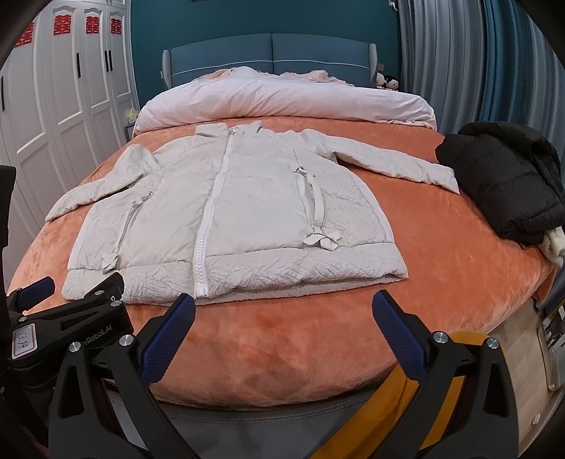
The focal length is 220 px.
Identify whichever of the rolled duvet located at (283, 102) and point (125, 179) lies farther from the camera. rolled duvet located at (283, 102)
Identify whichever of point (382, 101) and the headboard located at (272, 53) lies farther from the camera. headboard located at (272, 53)
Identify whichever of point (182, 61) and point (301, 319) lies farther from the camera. point (182, 61)
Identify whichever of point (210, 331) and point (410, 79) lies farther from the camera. point (410, 79)
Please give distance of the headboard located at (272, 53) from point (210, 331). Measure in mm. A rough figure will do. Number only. 1989
